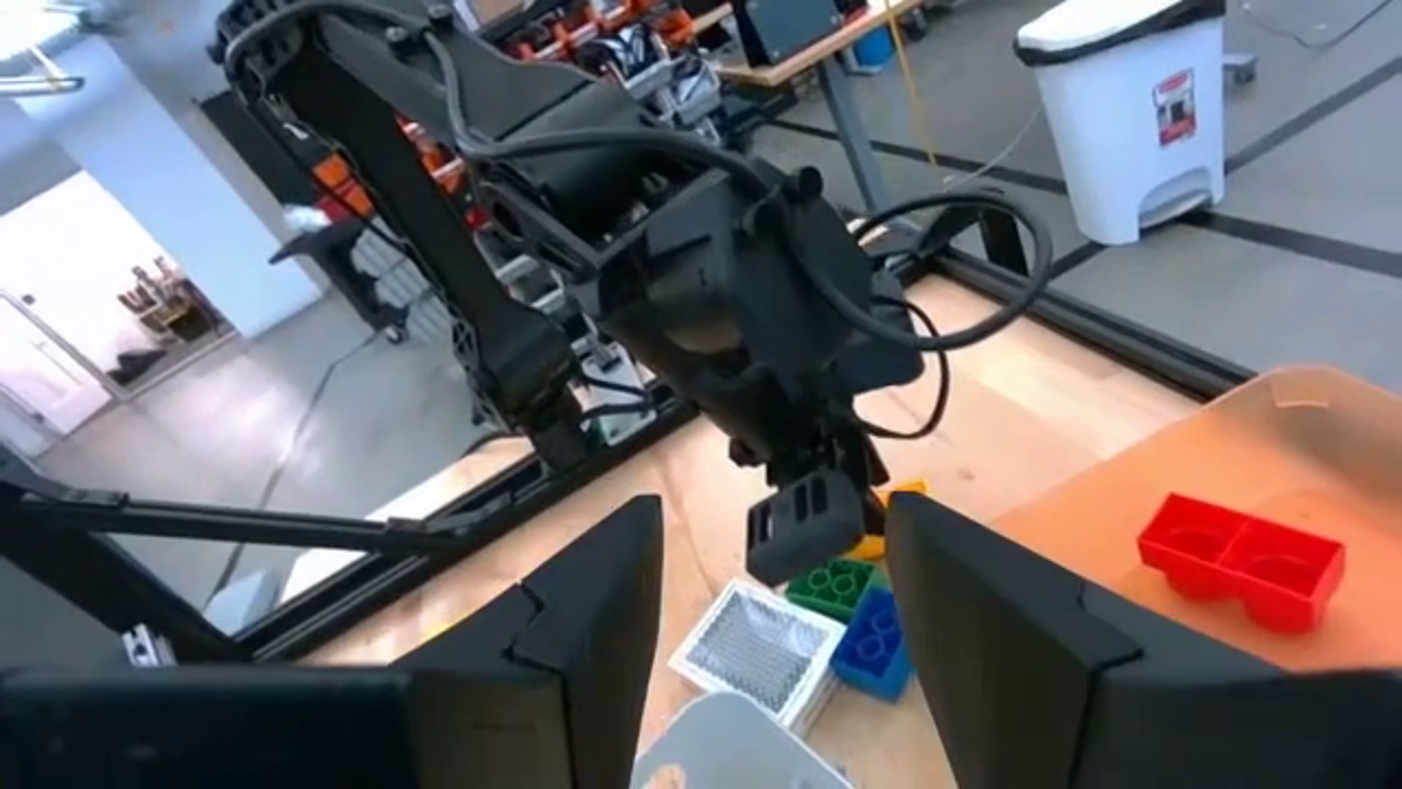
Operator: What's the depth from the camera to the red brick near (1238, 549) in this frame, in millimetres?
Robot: 289
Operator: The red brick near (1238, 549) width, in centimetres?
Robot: 3.7
